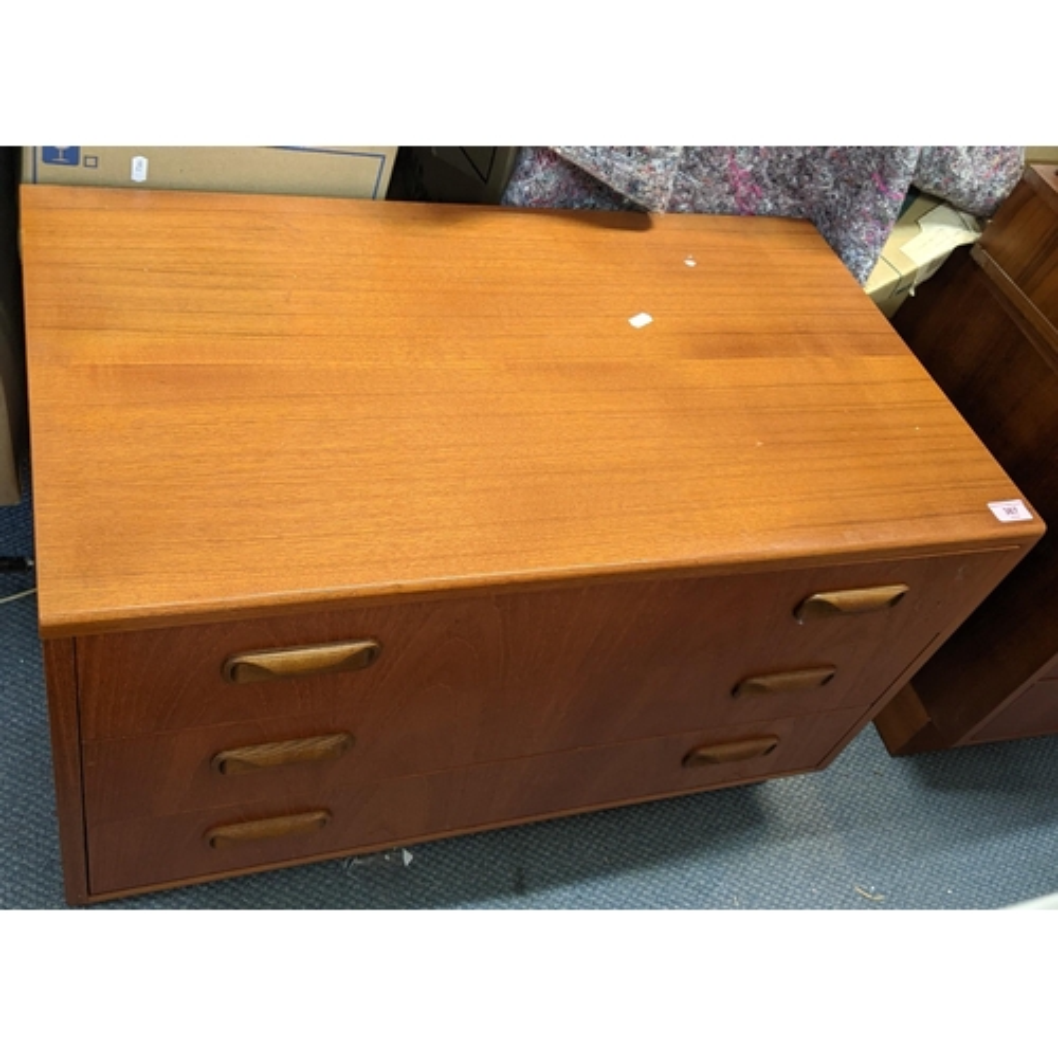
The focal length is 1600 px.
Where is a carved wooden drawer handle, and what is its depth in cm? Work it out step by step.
Location: (301, 661)
Endpoints: (225, 671), (381, 650)
Span in the image = √((381 - 225)² + (671 - 650)²) = 157 px
True span ≈ 12.4 cm
Distance from the camera = focal length · true span / span in the image = 1600 · 12.4 / 157 = 126.4 cm
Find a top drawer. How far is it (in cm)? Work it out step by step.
Location: (546, 661)
Endpoints: (83, 699), (978, 597)
Span in the image = √((978 - 83)² + (699 - 597)²) = 901 px
True span ≈ 78.4 cm
Distance from the camera = focal length · true span / span in the image = 1600 · 78.4 / 901 = 139.2 cm
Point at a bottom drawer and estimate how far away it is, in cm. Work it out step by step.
Location: (451, 805)
Endpoints: (89, 862), (858, 722)
Span in the image = √((858 - 89)² + (862 - 722)²) = 782 px
True span ≈ 76.2 cm
Distance from the camera = focal length · true span / span in the image = 1600 · 76.2 / 782 = 155.9 cm
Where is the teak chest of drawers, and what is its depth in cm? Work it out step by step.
Location: (464, 517)
Endpoints: (41, 542), (1014, 491)
Span in the image = √((1014 - 41)² + (542 - 491)²) = 974 px
True span ≈ 84.0 cm
Distance from the camera = focal length · true span / span in the image = 1600 · 84.0 / 974 = 138.0 cm
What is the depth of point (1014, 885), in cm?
185.9
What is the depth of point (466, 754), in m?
1.49
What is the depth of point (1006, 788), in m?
1.97
